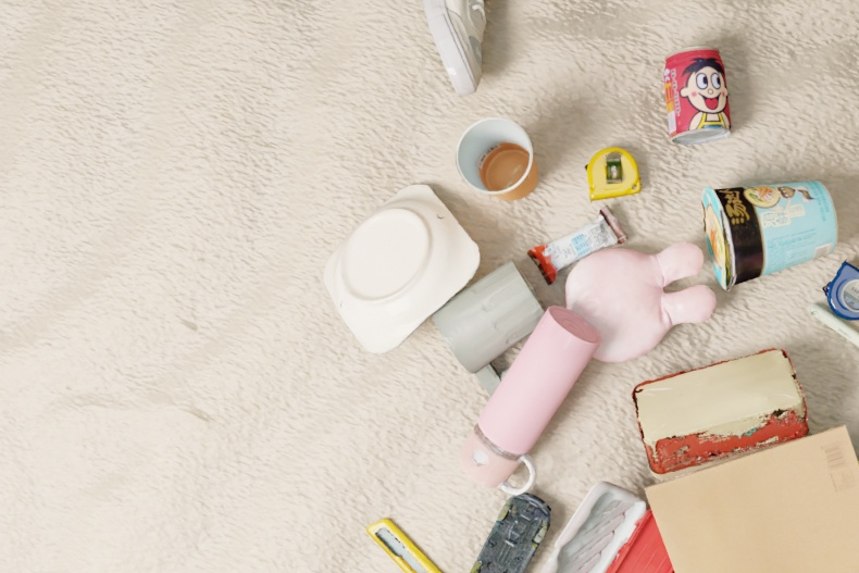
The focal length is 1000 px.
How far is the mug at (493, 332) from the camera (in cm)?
106.6
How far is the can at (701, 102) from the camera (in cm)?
107.0
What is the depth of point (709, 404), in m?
0.97
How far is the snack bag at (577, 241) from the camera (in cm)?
108.6
